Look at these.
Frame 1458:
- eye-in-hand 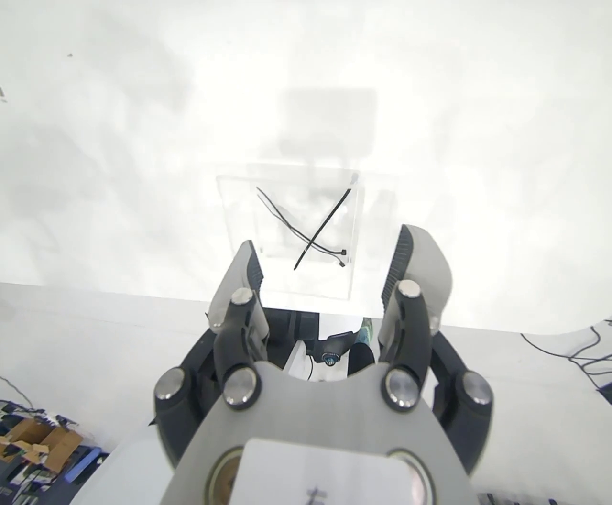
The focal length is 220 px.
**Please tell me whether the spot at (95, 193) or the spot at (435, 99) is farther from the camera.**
the spot at (95, 193)

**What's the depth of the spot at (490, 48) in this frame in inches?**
4.7 inches

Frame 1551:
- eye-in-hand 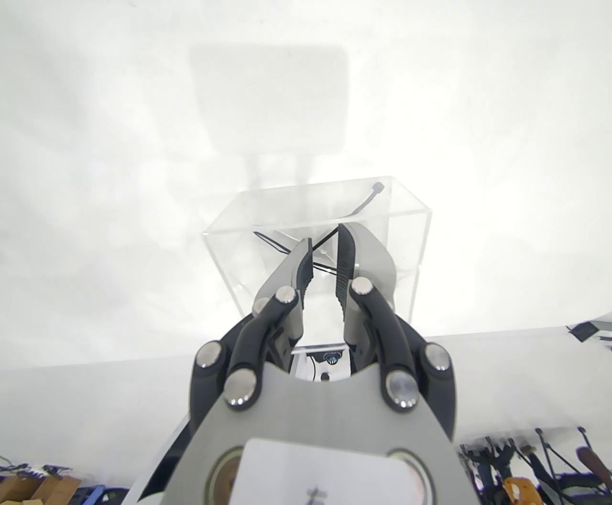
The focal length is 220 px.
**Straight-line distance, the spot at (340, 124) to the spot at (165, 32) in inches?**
3.1 inches

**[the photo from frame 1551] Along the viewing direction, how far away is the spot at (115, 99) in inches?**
3.8 inches

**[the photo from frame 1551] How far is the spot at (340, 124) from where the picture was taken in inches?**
4.1 inches

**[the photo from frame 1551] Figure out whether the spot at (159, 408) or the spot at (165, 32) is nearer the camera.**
the spot at (165, 32)

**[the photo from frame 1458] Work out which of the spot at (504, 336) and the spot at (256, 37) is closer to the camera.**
the spot at (256, 37)

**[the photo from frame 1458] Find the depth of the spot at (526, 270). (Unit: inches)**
7.1 inches

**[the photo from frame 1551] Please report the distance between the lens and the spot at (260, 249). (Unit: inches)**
5.6 inches

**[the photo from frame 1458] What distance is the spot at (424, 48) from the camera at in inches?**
4.8 inches

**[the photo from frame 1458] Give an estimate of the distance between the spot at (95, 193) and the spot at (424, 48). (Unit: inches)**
11.4 inches

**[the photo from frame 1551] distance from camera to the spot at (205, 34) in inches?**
3.4 inches

